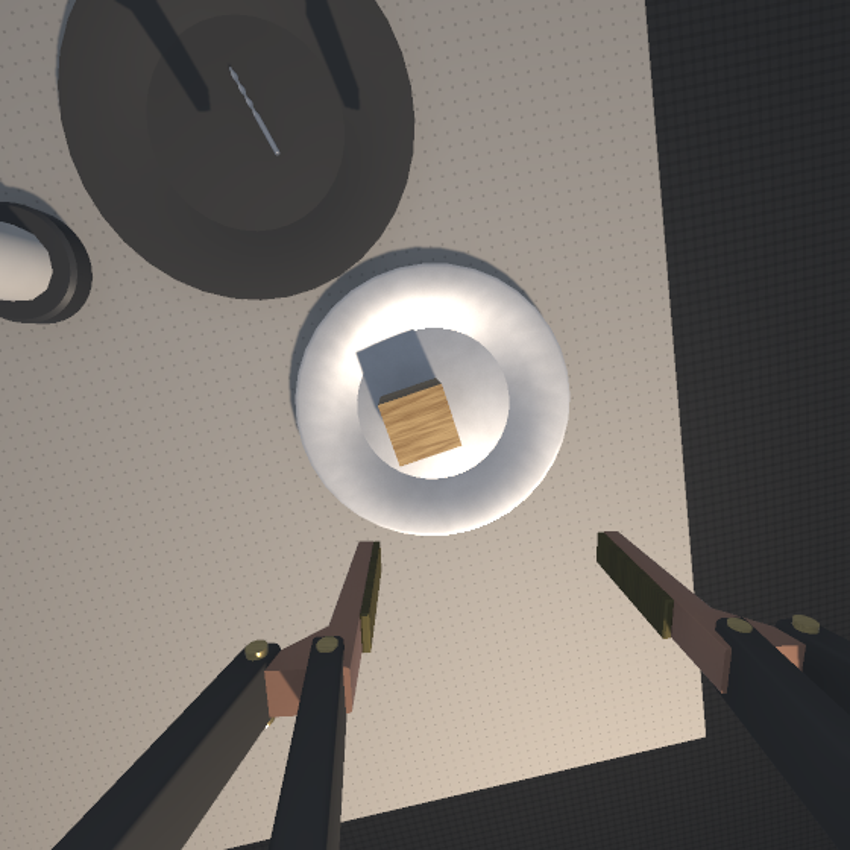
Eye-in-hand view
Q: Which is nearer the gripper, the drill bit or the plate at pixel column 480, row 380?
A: the plate
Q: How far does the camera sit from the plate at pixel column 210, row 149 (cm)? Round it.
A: 33 cm
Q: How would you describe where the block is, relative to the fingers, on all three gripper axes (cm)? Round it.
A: left 2 cm, up 1 cm, forward 19 cm
